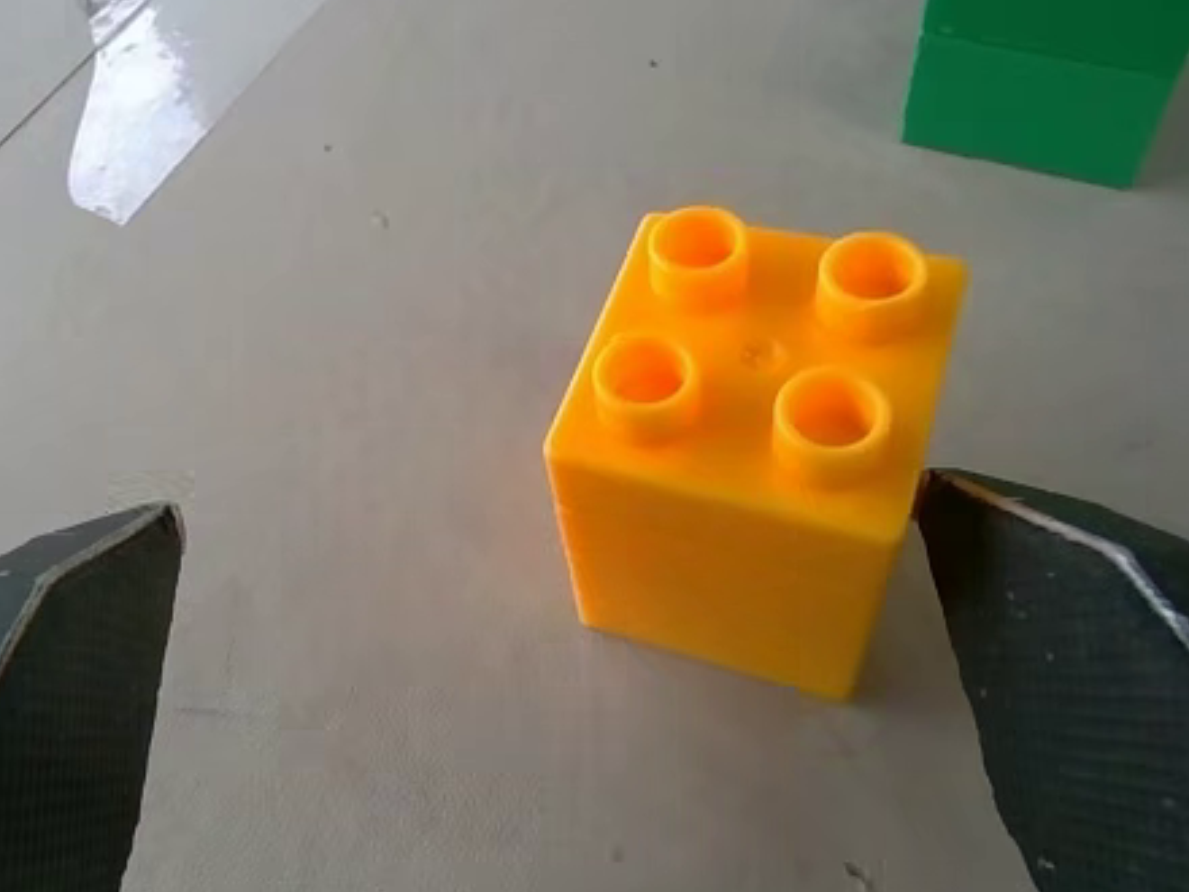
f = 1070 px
Operator: How wide is the yellow cube at column 739, row 431 where the fingers would close on it?
a) 0.015 meters
b) 0.031 meters
Robot: b)
Operator: Edge to edge, how wide is the green cube at column 990, row 104?
a) 0.028 meters
b) 0.014 meters
Robot: b)
Operator: Please, the length of the yellow cube at column 739, row 431?
a) 0.090 meters
b) 0.180 meters
c) 0.045 meters
Robot: c)
Operator: distance from the yellow cube at column 739, row 431 to the green cube at column 990, row 104?
a) 0.312 meters
b) 0.043 meters
c) 0.083 meters
d) 0.161 meters
Robot: c)
Operator: In this image, which is closer: the yellow cube at column 739, row 431 or the green cube at column 990, row 104?
a) the green cube
b) the yellow cube
Robot: b)
